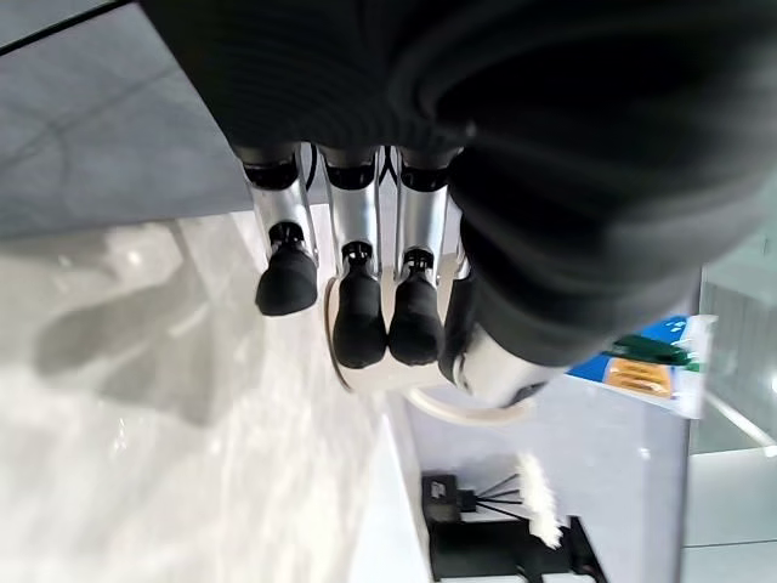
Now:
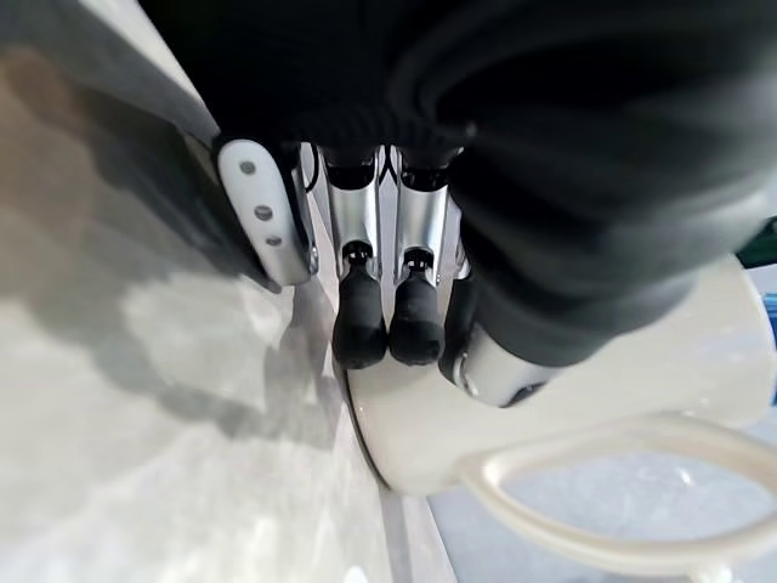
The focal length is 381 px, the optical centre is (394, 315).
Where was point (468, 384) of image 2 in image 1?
on the gripper
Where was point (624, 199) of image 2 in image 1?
on the gripper
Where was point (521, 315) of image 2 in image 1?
on the gripper
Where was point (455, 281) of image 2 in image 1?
on the gripper
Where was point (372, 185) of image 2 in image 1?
on the gripper
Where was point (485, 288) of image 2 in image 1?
on the gripper
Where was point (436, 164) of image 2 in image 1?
on the gripper
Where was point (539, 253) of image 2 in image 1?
on the gripper
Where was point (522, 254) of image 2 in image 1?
on the gripper
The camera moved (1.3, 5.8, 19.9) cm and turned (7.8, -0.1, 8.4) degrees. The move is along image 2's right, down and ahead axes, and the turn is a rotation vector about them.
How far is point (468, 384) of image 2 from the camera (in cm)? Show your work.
Match in image 1: it moves with the camera, so can't triangulate
Estimated depth ~ 12.0 cm
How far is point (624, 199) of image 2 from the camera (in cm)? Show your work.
Match in image 1: it moves with the camera, so can't triangulate
Estimated depth ~ 5.0 cm
